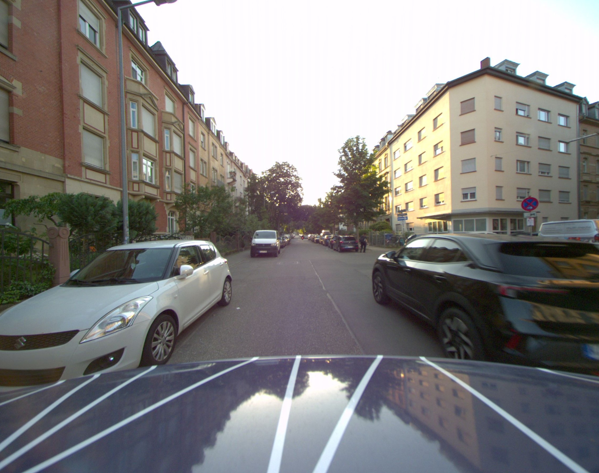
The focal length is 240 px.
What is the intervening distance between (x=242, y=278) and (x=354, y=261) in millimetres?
7126

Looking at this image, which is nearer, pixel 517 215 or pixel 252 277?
pixel 252 277

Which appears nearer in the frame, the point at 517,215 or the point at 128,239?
the point at 128,239

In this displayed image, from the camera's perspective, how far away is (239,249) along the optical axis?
21679mm

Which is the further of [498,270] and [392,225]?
[392,225]

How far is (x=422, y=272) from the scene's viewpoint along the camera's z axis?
3.74 meters

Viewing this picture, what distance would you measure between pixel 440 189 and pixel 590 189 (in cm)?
1963

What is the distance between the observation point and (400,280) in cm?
393

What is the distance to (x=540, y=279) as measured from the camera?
2069mm

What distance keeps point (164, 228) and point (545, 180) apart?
38216mm

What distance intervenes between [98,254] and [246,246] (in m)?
19.3

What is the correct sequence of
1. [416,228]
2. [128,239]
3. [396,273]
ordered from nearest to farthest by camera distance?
[396,273]
[128,239]
[416,228]

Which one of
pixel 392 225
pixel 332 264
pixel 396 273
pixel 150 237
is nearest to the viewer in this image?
pixel 396 273

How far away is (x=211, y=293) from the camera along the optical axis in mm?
4500

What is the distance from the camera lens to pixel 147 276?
14.5 ft

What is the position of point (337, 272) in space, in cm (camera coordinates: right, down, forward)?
(158, 149, 1007)

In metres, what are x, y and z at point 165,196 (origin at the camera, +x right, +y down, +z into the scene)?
(-11.45, -3.41, 20.55)

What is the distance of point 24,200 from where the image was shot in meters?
9.93

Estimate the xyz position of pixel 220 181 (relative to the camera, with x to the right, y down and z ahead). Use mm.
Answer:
(-10810, -7493, 32969)

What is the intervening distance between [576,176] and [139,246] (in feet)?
141

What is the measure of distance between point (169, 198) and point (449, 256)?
73.1ft

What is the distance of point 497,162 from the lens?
22.8 m

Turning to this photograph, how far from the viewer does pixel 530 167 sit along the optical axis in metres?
24.7
